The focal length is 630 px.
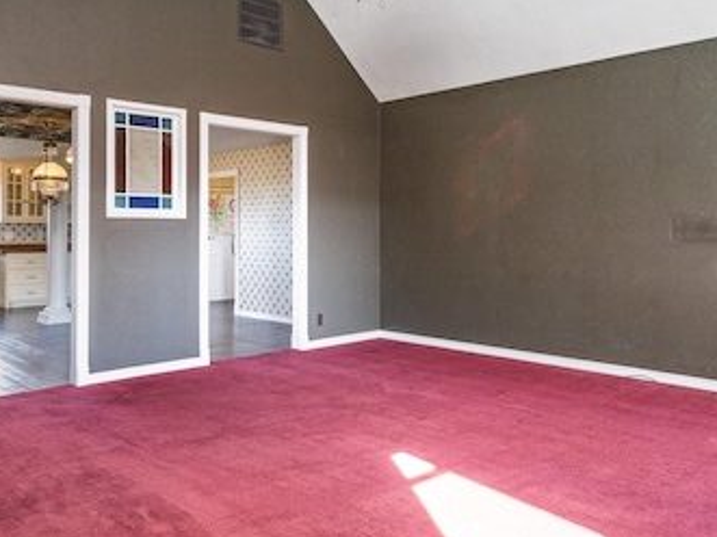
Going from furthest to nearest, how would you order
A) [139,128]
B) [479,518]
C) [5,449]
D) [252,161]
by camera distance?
1. [252,161]
2. [139,128]
3. [5,449]
4. [479,518]

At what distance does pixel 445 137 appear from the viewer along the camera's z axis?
6.79m

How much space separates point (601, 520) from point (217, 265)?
344 inches

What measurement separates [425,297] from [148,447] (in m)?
4.05

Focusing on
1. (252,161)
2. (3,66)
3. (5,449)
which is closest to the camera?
(5,449)

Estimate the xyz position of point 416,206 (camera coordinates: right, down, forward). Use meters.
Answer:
(0.62, -0.69, 7.08)

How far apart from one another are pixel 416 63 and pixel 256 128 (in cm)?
184

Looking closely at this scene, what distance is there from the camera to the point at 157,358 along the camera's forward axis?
5.37 m

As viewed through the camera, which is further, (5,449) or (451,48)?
(451,48)

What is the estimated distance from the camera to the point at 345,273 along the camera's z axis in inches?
279

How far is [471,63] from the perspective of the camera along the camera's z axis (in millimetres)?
6355

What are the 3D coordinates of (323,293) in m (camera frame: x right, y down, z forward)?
(-0.40, 0.26, 6.86)

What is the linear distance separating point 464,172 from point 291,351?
2.58m

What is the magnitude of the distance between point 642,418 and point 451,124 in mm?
3537

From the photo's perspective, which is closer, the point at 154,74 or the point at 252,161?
the point at 154,74

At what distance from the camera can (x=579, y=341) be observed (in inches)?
236

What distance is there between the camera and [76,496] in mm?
2846

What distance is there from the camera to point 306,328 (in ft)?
21.8

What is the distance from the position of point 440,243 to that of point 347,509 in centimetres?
439

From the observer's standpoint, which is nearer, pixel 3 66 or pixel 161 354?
pixel 3 66

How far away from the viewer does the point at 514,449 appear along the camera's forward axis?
12.1 ft

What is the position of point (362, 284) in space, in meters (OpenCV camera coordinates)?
(0.02, 0.18, 7.30)

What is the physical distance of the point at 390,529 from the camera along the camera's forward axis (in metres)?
2.64
